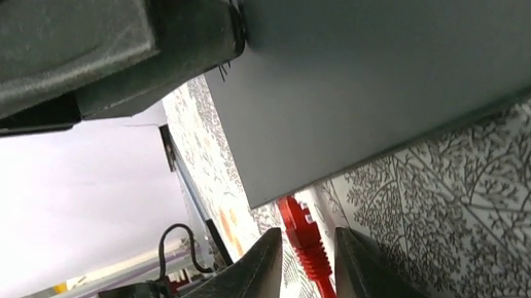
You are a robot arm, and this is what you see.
the red plug offset left or right - Left by 0.2 cm.
